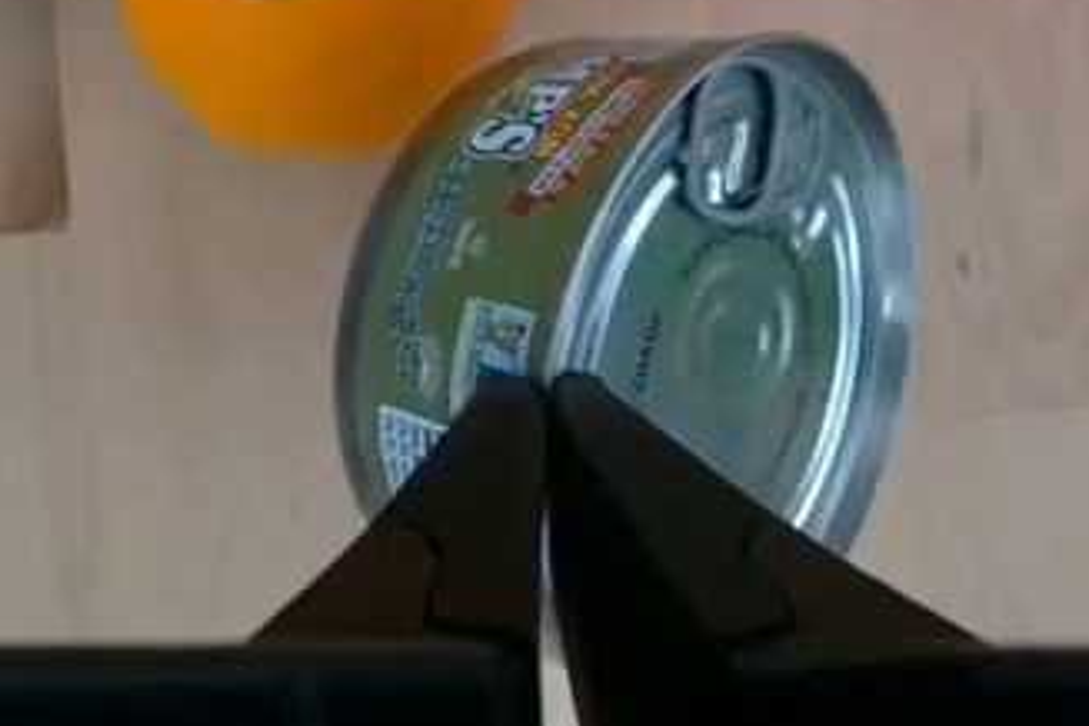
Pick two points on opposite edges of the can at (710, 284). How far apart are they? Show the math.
Real span ≈ 7.4 cm
Edge pixels: (354, 256), (909, 300)
Span in pixels = √((909 - 354)² + (300 - 256)²) = 557 px
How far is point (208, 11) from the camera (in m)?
0.162
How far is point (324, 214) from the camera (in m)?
0.231
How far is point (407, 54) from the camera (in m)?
0.176
